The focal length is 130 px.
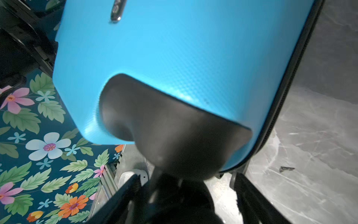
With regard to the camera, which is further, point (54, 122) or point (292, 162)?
point (54, 122)

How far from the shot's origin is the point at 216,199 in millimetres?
249

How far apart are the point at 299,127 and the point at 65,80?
1.025 feet

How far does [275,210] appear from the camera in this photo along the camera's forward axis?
6.1 centimetres

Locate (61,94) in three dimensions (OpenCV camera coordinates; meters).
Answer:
(-0.141, -0.014, 0.141)

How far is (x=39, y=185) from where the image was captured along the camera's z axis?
387mm

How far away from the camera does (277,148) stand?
8.01 inches

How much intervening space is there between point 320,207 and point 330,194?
0.022m

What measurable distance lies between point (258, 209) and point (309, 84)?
0.207 meters

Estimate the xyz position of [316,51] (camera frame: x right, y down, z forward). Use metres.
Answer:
(0.194, -0.079, 0.189)

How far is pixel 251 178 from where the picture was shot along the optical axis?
8.62 inches

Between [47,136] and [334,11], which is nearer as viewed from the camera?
[334,11]

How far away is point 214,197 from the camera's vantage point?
253 mm

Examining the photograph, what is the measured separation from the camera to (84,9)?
0.412 ft

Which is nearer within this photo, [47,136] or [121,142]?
[121,142]

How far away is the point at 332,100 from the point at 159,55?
9.57 inches

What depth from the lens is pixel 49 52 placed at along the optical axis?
198mm
